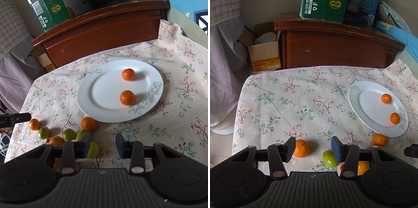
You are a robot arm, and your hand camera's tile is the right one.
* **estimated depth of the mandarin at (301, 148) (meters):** 0.190
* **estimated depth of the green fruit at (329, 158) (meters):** 0.184
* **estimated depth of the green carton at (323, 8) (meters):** 0.238
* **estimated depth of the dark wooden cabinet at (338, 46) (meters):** 0.346
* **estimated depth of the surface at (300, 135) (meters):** 0.232
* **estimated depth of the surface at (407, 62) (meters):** 0.357
